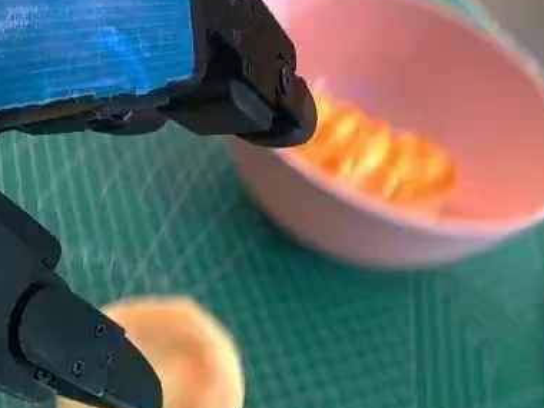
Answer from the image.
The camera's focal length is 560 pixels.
| the point at column 277, row 355 camera distance | 11.6 inches |
| depth at the point at column 402, row 50 | 14.9 inches |
| range the point at column 277, row 355 to the point at column 490, row 181 | 6.5 inches |
| the point at column 455, row 93 distance from lens | 14.7 inches |
| viewer distance to the point at column 480, row 302 | 14.0 inches |
